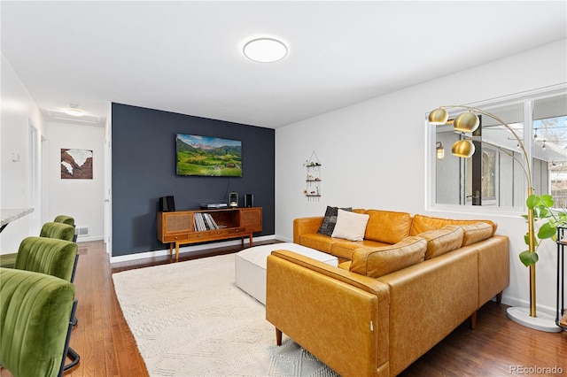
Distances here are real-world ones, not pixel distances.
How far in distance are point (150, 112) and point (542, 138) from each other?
507 centimetres

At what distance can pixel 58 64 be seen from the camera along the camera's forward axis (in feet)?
9.46

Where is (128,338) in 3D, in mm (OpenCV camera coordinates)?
(-1181, 1147, 2139)

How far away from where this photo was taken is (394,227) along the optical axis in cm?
347

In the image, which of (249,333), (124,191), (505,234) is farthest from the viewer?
(124,191)

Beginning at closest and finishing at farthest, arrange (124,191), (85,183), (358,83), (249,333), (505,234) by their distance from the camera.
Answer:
(249,333) < (505,234) < (358,83) < (124,191) < (85,183)

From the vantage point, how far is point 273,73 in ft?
10.3

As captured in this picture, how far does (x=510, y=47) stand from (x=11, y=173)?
16.8 feet

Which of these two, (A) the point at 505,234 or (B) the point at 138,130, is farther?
(B) the point at 138,130

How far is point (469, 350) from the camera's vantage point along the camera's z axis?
1.98m

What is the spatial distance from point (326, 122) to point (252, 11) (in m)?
2.99

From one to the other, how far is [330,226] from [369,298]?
8.81 ft

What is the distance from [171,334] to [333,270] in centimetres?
149

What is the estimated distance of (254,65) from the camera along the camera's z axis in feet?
9.59

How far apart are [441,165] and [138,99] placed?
4215 millimetres

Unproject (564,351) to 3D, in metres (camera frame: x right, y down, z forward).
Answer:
(1.97, 1.14, 1.96)

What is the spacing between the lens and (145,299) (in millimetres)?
2826

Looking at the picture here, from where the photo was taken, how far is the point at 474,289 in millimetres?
2080

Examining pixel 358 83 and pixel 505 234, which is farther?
pixel 358 83

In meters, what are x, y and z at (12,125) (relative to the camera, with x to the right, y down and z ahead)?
(-2.95, -0.69, 3.06)

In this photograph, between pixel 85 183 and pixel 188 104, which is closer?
pixel 188 104

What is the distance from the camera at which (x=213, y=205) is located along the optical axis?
5.00 metres

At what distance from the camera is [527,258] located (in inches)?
90.3
